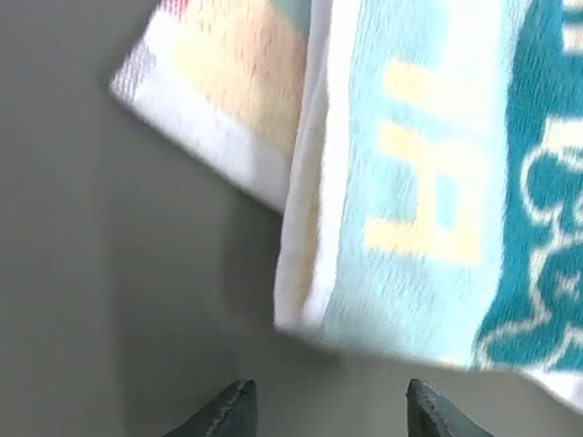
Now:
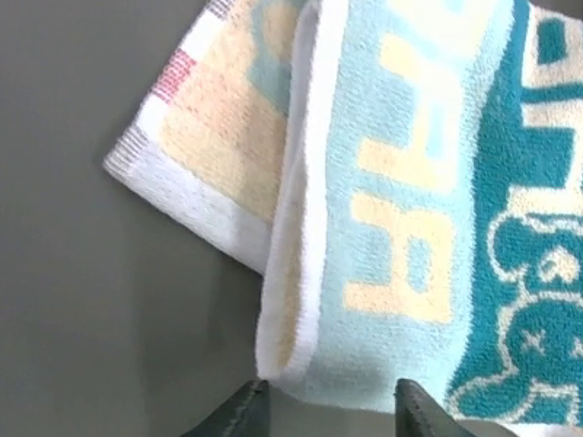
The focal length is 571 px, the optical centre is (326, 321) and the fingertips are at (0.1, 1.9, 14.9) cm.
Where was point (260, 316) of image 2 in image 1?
[279, 257]
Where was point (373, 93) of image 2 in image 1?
[402, 11]
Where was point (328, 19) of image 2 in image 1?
out of view
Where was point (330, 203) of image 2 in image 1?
[353, 132]
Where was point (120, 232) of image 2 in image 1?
[124, 164]
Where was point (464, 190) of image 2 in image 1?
[497, 121]
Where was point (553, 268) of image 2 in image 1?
out of view
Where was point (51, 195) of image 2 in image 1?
[51, 121]
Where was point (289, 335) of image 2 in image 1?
[308, 276]
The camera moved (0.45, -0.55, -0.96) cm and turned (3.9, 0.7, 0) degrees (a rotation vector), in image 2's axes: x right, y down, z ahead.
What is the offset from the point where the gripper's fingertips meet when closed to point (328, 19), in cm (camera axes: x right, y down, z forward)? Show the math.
In image 1: out of view, so can't triangulate
Estimated depth ≈ 14.5 cm
Right of the camera = (x − centre x) × depth / focal length = (328 − 326) × 14.5 / 571 = 0.1 cm
Down from the camera = (y − centre y) × depth / focal length = (19 − 321) × 14.5 / 571 = -7.7 cm
From the fingertips = (right, down, depth) − fingertips = (0.1, -7.7, 14.5) − (0.1, 1.9, 14.9) = (0.0, -9.6, -0.4) cm
Between the fingers? no
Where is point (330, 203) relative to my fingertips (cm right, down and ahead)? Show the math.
In image 1: (353, 132)
Lens distortion: small
Corrected for the turn = (353, 132) rotated by (-3.9, -0.7, 0) degrees = (346, 174)
Disparity in y = 174 − 203 = -29 px
Pixels from centre = 174 − 321 = -147 px
Depth = (focal length × move down − pixels from centre × move ahead) / disparity = (571 × (-0.55) − (-147) × (-0.96)) / (-29) = (-314.05 − 141.12) / (-29) = -455.17 / (-29) = 15.7 cm
Right of the camera = (x − centre x) × depth / focal length = (330 − 326) × 15.7 / 571 = 0.1 cm
Down from the camera = (y − centre y) × depth / focal length = (203 − 321) × 15.7 / 571 = -3.2 cm
From the fingertips = (right, down, depth) − fingertips = (0.1, -3.2, 15.7) − (0.1, 1.9, 14.9) = (0.0, -5.1, 0.8) cm
Between the fingers? no
